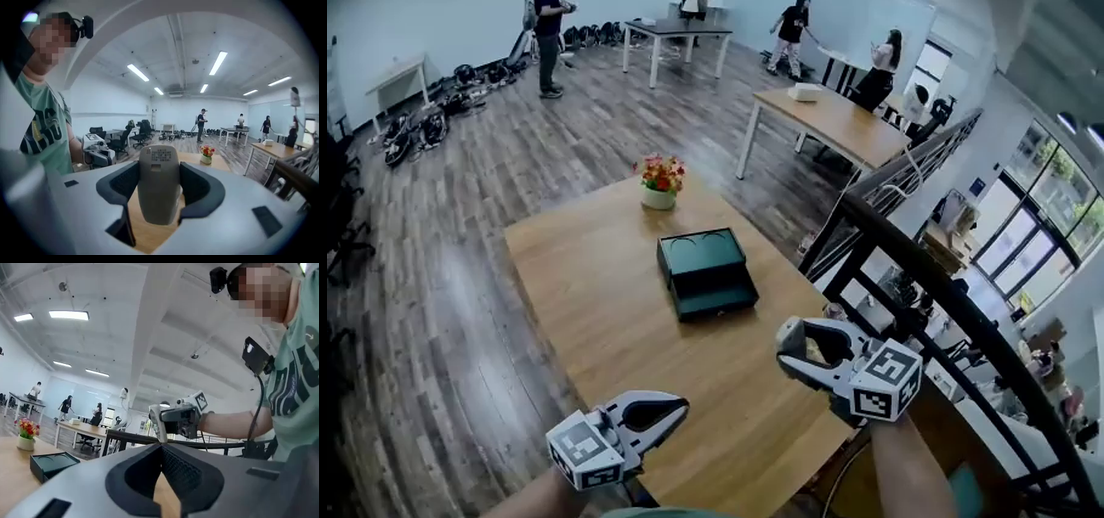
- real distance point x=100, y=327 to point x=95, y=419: 3.00 metres.
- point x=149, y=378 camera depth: 5.38 metres.
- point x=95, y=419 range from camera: 2.40 metres.
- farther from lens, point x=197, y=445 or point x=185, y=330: Point x=185, y=330.
